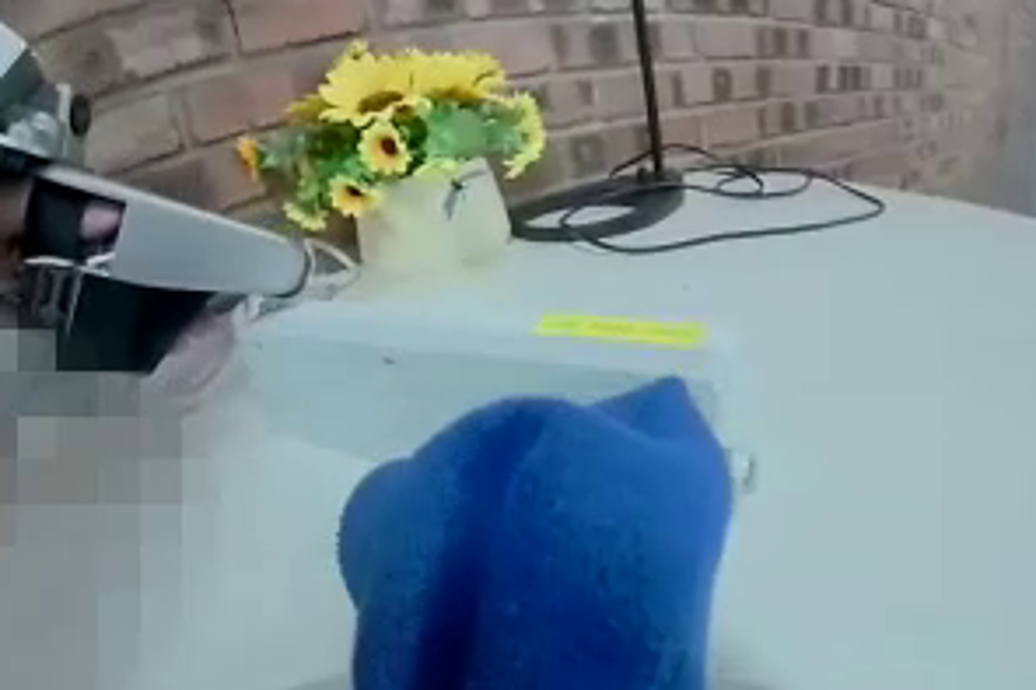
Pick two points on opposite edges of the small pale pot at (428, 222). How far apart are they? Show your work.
Physical size ~ 12.0 cm
Edges: (357, 243), (503, 206)
Size in the image = sqrt((503 - 357)**2 + (243 - 206)**2) = 151 px
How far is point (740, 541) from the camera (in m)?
0.15
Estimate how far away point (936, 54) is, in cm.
102.1
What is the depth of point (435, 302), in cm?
34.9
